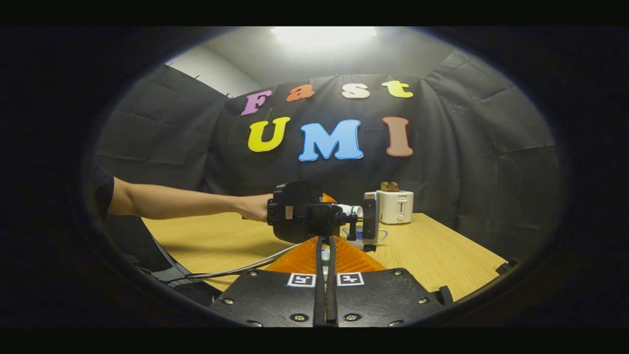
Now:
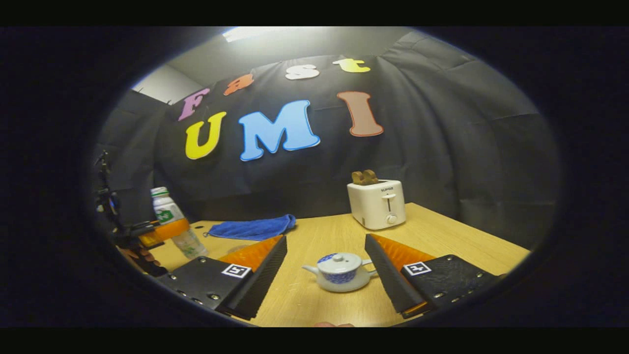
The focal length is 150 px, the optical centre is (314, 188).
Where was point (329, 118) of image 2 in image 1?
[373, 138]
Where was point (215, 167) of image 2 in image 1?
[275, 161]
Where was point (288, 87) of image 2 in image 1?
[343, 105]
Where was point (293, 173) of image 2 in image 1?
[339, 176]
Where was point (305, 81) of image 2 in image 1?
[358, 101]
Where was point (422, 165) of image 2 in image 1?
[437, 185]
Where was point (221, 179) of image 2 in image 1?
[278, 170]
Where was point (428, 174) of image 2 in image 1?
[441, 193]
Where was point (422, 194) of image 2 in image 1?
[431, 207]
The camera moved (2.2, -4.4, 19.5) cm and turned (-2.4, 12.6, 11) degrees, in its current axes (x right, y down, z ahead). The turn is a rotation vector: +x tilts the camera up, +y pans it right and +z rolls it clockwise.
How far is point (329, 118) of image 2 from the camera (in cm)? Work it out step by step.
Match in image 1: (373, 138)
Lens distortion: too large to triangulate
Depth by eye ≈ 54.9 cm
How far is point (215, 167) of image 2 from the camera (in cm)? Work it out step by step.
Match in image 1: (275, 161)
Lens distortion: too large to triangulate
Depth by eye ≈ 60.4 cm
